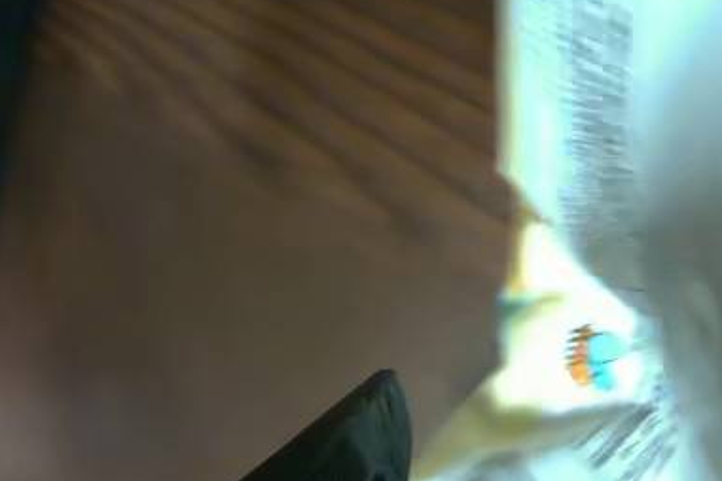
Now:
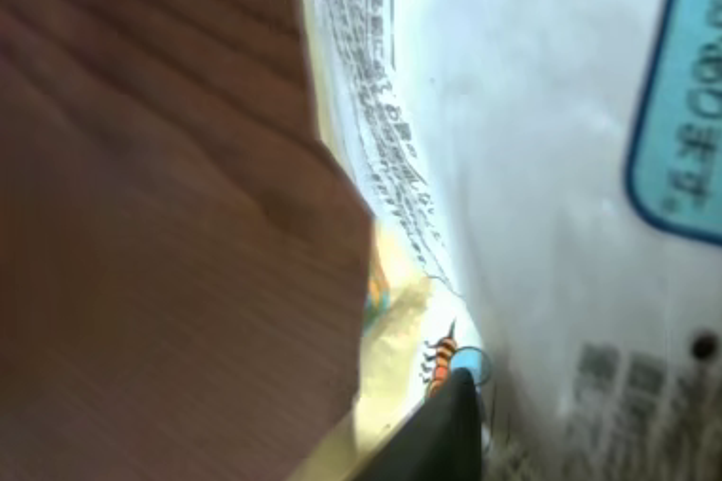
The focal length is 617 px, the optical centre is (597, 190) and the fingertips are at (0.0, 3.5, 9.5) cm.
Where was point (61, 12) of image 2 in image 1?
[228, 51]
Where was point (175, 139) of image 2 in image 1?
[319, 160]
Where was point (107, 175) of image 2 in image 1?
[254, 186]
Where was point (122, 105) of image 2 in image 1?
[274, 129]
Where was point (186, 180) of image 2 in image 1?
[328, 195]
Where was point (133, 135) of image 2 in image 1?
[281, 154]
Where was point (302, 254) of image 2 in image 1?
[431, 262]
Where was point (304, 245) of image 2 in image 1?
[432, 254]
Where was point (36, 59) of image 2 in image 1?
[199, 88]
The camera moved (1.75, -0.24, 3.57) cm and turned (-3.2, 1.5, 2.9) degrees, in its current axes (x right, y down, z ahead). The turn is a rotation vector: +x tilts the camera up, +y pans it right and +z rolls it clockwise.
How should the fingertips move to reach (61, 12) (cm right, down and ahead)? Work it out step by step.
Match in image 1: (228, 51)
Lens distortion: small
Corrected for the turn = (228, 51) rotated by (3.2, -1.5, -2.9) degrees = (193, 32)
Disparity in x = 193 − 61 = 132 px
Pixels from centre = 193 − 597 = -404 px
Depth = (focal length × move right − pixels from centre × move ahead) ÷ disparity = (617 × 1.75 − (-404) × 3.57) ÷ 132 = (1079.75 − (-1442.28)) ÷ 132 = 2522.03 ÷ 132 = 19.1 cm
Right of the camera ≈ -16.8 cm
Down from the camera ≈ -5.6 cm
From the fingertips = (right, down, depth) − fingertips = (-16.8, -5.6, 19.1) − (0.0, 3.5, 9.5) = (-16.8, -9.1, 9.6) cm
Between the fingers? no
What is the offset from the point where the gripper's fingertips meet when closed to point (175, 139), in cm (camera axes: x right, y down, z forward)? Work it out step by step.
Match in image 1: (319, 160)
Lens distortion: small
Corrected for the turn = (319, 160) rotated by (3.2, -1.5, -2.9) degrees = (296, 140)
Disparity in x = 296 − 175 = 121 px
Pixels from centre = 296 − 597 = -301 px
Depth = (focal length × move right − pixels from centre × move ahead) ÷ disparity = (617 × 1.75 − (-301) × 3.57) ÷ 121 = (1079.75 − (-1074.57)) ÷ 121 = 2154.32 ÷ 121 = 17.8 cm
Right of the camera = (x − centre x) × depth ÷ focal length = (175 − 597) × 17.8 ÷ 617 = -12.2 cm
Down from the camera = (y − centre y) × depth ÷ focal length = (139 − 190) × 17.8 ÷ 617 = -1.5 cm
From the fingertips = (right, down, depth) − fingertips = (-12.2, -1.5, 17.8) − (0.0, 3.5, 9.5) = (-12.2, -5.0, 8.3) cm
Between the fingers? no
